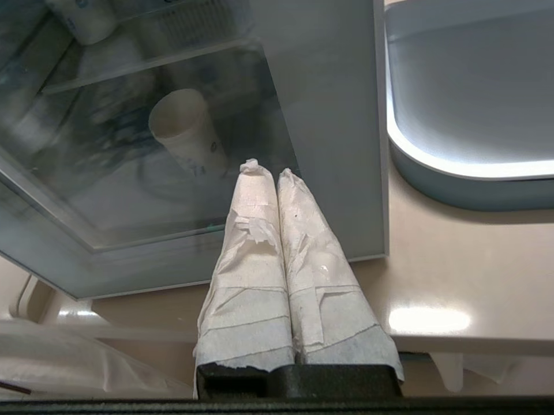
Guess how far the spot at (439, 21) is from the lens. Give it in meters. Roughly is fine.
0.59 m
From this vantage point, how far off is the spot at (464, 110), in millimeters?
503 mm
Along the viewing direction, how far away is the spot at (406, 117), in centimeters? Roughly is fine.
52 cm
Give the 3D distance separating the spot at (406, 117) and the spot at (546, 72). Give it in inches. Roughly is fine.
7 in
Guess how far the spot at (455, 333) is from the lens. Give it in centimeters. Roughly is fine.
35 cm
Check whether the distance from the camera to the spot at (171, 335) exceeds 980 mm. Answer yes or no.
No
